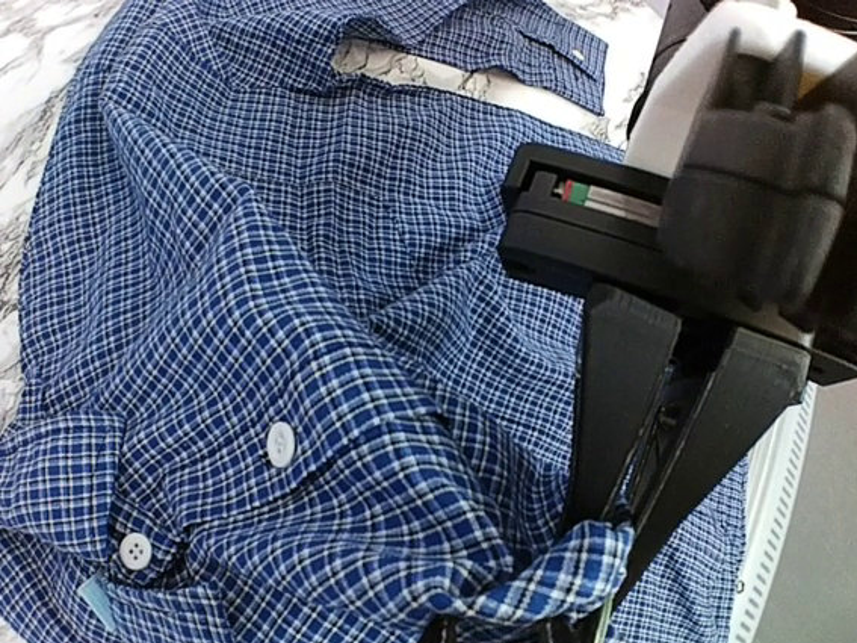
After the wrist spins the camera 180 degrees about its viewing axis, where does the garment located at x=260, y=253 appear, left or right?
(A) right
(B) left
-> A
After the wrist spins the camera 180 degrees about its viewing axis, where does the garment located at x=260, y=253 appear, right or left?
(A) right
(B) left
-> A
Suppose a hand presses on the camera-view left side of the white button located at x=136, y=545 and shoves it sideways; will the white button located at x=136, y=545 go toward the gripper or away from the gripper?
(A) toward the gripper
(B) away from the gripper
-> A
